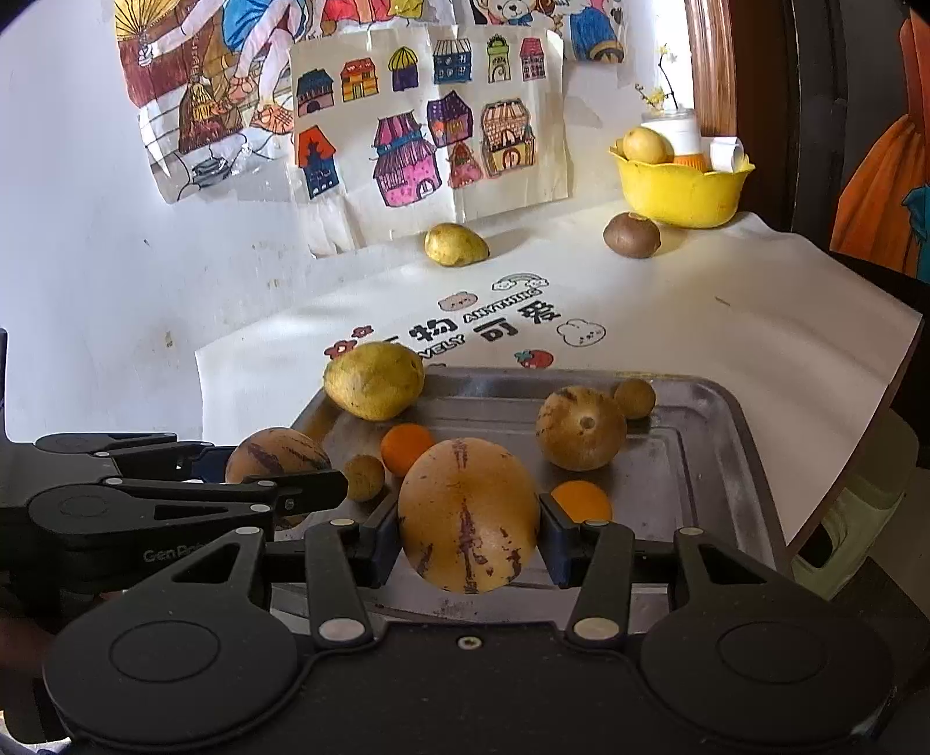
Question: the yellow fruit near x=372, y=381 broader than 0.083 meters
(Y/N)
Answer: N.

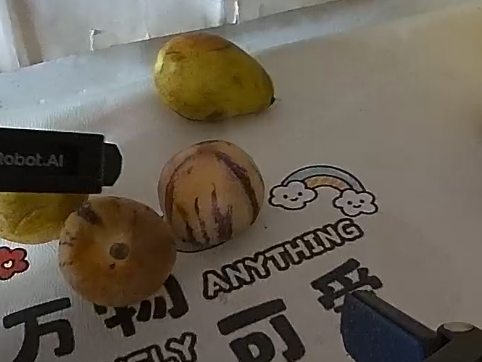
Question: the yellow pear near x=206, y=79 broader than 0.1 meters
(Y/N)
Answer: N.

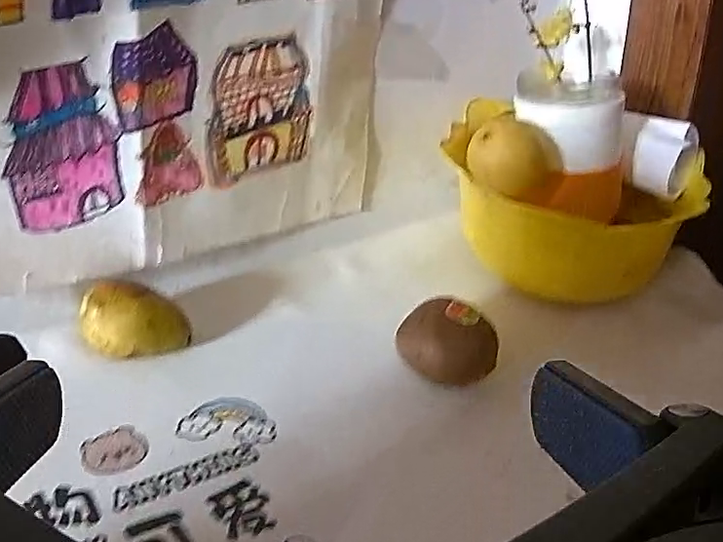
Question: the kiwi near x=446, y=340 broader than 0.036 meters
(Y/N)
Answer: Y.

